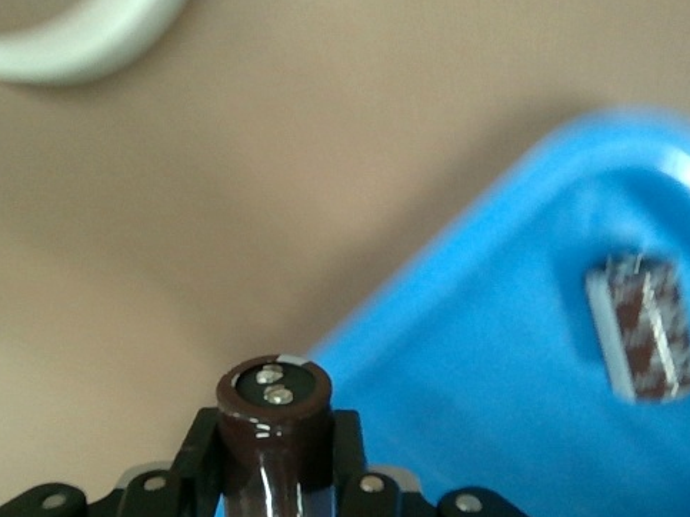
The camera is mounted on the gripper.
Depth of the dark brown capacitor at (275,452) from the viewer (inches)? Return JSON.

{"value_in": 5.3}

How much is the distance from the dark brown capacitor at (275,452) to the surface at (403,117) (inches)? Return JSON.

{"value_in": 5.3}

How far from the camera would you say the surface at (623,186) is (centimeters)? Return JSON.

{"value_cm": 20.3}

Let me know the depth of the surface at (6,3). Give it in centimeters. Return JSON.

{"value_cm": 22.9}

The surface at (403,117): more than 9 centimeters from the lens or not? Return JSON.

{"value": true}

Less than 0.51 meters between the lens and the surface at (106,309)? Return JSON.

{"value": true}

